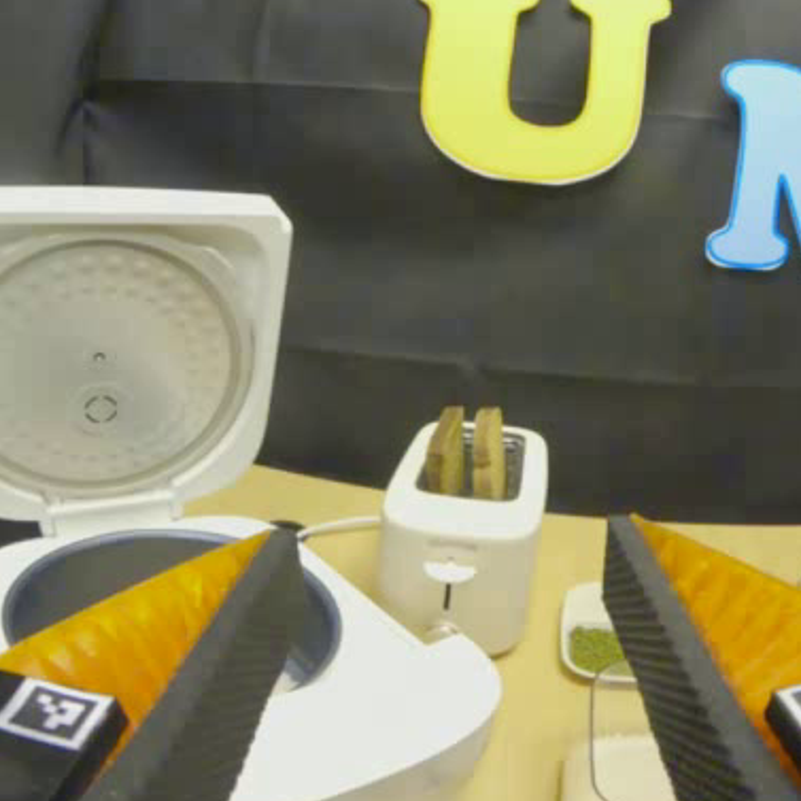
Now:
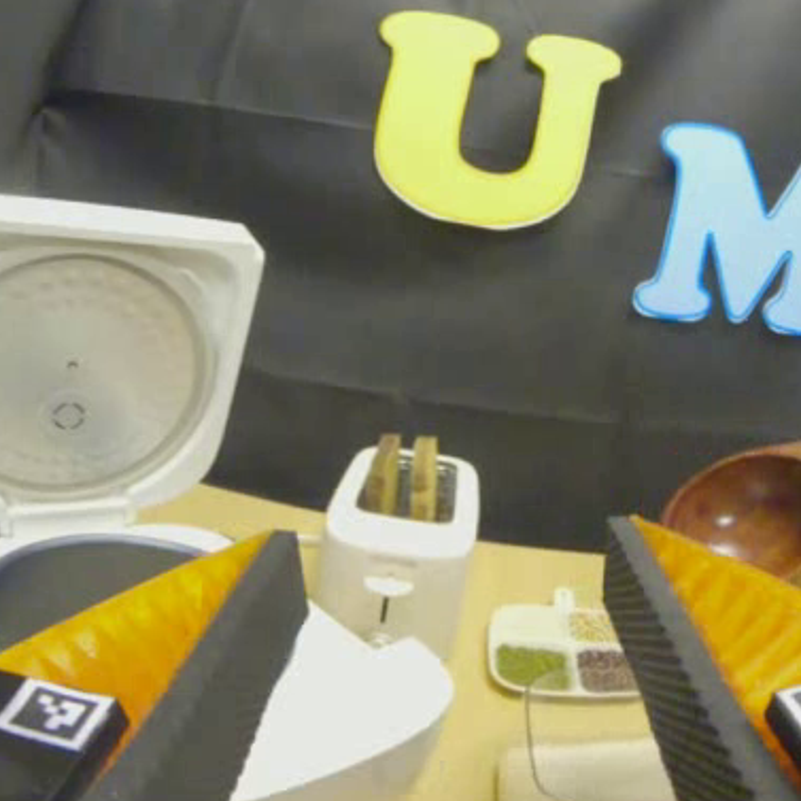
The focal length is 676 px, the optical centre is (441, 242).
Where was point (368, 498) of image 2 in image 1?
[429, 477]
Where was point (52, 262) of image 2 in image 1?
[62, 250]
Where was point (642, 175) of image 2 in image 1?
[706, 117]
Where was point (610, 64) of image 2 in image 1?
[659, 6]
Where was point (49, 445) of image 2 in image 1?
[85, 440]
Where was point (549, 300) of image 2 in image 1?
[618, 256]
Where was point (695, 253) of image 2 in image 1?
[768, 197]
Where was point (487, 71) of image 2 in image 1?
[530, 22]
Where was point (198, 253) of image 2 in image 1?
[219, 230]
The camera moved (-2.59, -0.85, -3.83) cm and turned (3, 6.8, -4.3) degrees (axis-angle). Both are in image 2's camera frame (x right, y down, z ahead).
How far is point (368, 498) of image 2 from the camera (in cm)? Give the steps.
Same point in image 1: (429, 477)
Lens distortion: too large to triangulate
Estimated depth: about 59.9 cm
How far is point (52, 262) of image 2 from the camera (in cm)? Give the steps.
Same point in image 1: (62, 250)
Lens distortion: too large to triangulate
Estimated depth: about 36.0 cm
